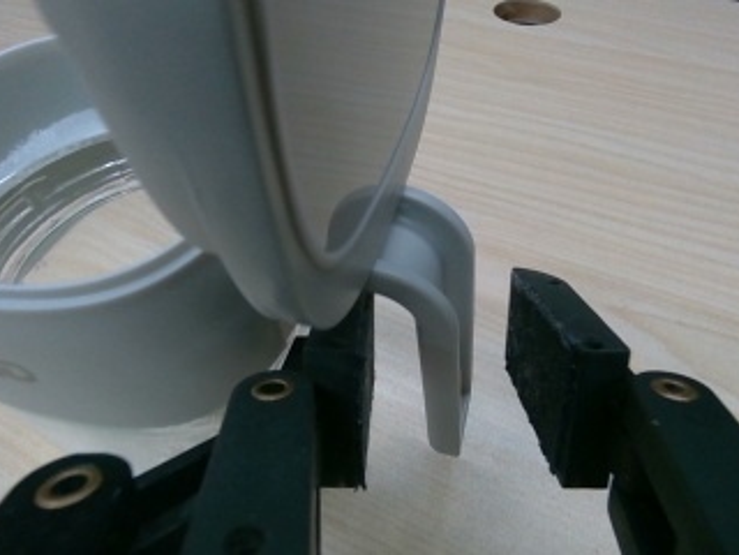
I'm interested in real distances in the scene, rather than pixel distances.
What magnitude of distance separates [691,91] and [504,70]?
10.8cm

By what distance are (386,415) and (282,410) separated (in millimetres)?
99

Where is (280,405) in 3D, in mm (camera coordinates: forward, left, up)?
(67, 12, -17)

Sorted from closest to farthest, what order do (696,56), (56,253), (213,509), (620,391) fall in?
1. (213,509)
2. (620,391)
3. (56,253)
4. (696,56)

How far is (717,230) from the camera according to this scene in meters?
0.20

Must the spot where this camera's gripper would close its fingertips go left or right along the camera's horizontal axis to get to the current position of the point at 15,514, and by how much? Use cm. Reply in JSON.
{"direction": "left", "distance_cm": 5.2}

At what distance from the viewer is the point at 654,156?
24.1cm

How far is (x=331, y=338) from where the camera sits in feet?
0.26

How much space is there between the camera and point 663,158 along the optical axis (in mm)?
239

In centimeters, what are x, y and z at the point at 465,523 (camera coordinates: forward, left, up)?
(13.8, -2.7, -6.8)

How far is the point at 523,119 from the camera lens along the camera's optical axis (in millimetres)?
268

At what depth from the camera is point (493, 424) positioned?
0.512 ft

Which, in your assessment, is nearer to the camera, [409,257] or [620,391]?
[620,391]

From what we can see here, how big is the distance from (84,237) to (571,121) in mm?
244

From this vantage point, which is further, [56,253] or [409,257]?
[56,253]

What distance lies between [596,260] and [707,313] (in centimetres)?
4.4

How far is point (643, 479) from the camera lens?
65 millimetres

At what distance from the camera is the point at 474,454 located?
15.0cm

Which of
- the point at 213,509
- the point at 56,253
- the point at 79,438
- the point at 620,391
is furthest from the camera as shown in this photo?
the point at 56,253

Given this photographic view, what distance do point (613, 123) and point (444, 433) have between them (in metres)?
0.21

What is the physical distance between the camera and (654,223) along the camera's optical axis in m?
0.21

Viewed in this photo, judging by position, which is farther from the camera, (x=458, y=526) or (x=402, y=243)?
(x=458, y=526)

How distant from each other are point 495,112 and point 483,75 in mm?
43

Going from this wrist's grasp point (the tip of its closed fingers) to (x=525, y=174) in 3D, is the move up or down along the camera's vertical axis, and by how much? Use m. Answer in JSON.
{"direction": "up", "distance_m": 0.056}

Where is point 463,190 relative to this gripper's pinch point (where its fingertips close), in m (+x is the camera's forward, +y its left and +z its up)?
(0.119, -0.028, 0.047)

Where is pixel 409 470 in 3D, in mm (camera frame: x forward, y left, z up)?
(148, -12, -57)

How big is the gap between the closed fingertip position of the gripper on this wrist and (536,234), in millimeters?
115
